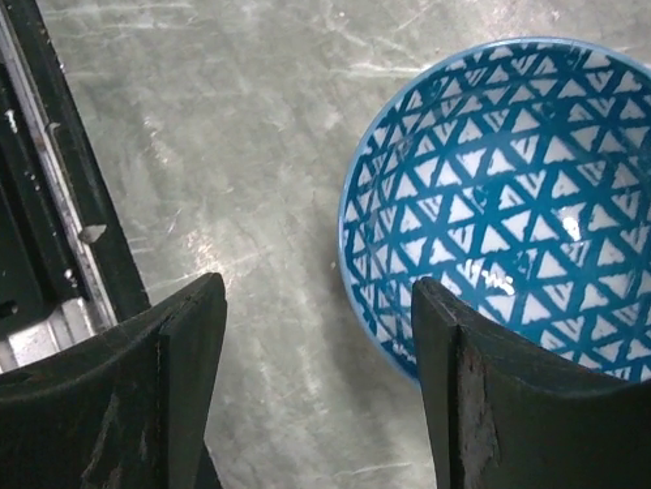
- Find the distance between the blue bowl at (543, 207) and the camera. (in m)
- 0.193 metres
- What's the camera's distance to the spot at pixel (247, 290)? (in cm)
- 22.1 centimetres
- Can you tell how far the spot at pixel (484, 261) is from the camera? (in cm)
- 19.8 centimetres
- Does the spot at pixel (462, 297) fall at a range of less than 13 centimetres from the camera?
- no
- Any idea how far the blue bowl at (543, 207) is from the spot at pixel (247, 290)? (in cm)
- 12.4 centimetres
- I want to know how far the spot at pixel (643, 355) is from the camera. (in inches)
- 6.1 inches
